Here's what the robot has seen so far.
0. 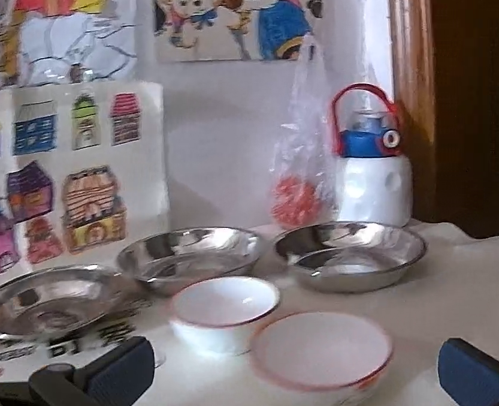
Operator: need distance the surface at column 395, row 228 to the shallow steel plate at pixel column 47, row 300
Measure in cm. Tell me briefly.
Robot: Around 38.3 centimeters, point to point.
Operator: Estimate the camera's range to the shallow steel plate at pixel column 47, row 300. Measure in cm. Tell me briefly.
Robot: Roughly 41.4 centimeters from the viewpoint.
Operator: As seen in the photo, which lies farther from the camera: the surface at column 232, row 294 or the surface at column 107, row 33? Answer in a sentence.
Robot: I think the surface at column 107, row 33.
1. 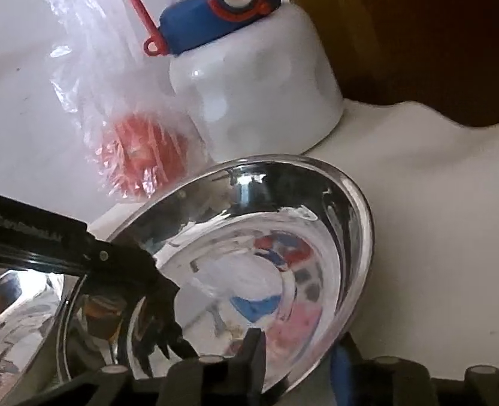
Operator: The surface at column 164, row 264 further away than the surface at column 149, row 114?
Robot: Nope
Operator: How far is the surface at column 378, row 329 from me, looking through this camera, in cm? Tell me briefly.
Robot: 15.0 centimeters, roughly.
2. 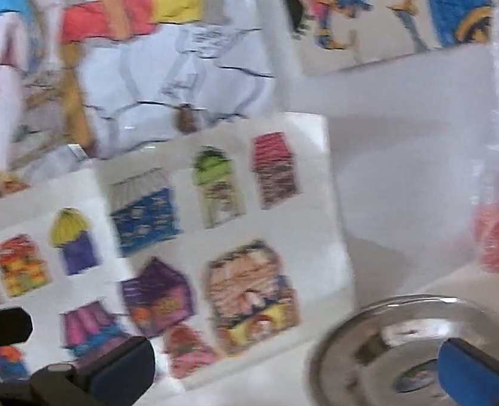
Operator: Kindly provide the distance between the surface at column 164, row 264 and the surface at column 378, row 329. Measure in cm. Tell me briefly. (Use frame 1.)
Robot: Around 11.1 centimeters.
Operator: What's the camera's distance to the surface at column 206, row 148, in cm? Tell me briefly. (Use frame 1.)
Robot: 32.0 centimeters or so.
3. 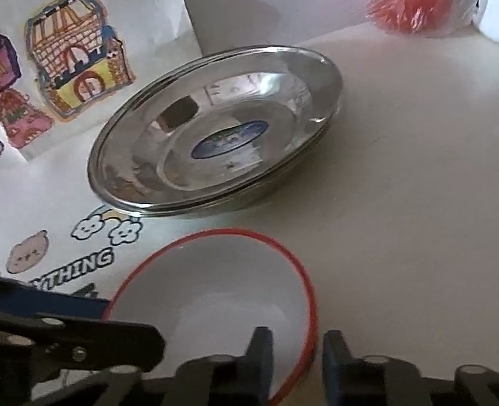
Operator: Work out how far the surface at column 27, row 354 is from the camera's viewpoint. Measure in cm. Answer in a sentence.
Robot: That's 10.8 centimeters.
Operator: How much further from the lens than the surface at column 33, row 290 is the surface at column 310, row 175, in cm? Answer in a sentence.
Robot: The surface at column 310, row 175 is farther by 6.8 centimeters.
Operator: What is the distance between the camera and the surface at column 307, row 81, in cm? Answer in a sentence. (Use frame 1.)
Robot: The camera is 28.8 centimeters from the surface at column 307, row 81.
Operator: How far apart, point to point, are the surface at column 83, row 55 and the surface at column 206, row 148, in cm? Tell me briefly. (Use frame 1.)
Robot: Around 11.1 centimeters.
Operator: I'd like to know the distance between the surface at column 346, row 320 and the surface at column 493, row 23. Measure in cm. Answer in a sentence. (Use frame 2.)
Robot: They're about 34.4 centimeters apart.
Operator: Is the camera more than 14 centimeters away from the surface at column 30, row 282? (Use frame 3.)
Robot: Yep
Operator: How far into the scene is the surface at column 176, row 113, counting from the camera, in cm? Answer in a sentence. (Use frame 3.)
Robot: I'd say 30.7 centimeters.
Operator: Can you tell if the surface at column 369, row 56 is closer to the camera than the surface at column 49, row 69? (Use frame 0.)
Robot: Nope
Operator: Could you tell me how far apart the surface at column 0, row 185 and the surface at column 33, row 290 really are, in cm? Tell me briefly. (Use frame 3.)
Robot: 24.0 centimeters or so.
